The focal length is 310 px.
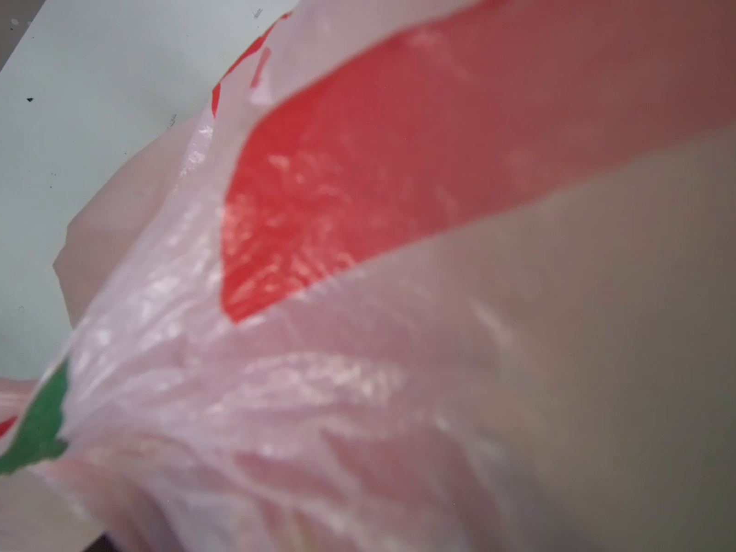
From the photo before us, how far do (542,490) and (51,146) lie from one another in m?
0.384

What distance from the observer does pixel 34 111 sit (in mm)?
249

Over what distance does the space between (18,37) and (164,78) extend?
23.8 cm

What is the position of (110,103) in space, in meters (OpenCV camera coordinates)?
(-0.218, -0.136, 0.243)

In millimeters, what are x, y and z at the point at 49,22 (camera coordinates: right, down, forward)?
(-291, -217, 258)

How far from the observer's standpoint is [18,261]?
23.4 cm

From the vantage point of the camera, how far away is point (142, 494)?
2.40 inches

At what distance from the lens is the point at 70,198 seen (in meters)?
0.237

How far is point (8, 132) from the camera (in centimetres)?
24.9

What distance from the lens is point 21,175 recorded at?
0.797 ft

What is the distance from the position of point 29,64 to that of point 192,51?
163mm

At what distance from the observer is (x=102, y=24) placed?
25.3 centimetres

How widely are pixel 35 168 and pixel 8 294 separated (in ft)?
0.333

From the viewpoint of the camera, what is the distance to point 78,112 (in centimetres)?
24.5

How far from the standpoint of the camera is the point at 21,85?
253 millimetres

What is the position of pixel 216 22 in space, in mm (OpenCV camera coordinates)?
(-125, -195, 242)
